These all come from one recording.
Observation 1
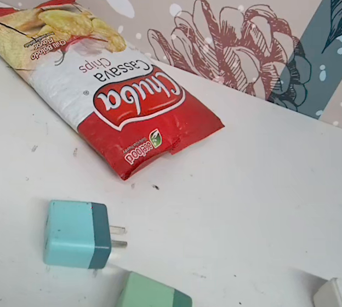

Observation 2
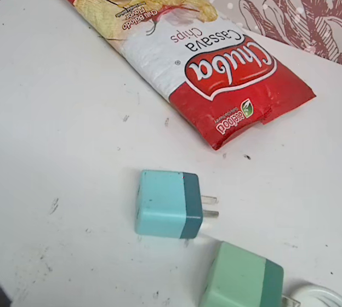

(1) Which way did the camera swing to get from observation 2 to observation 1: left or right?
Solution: right
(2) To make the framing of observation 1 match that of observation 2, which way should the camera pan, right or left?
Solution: left
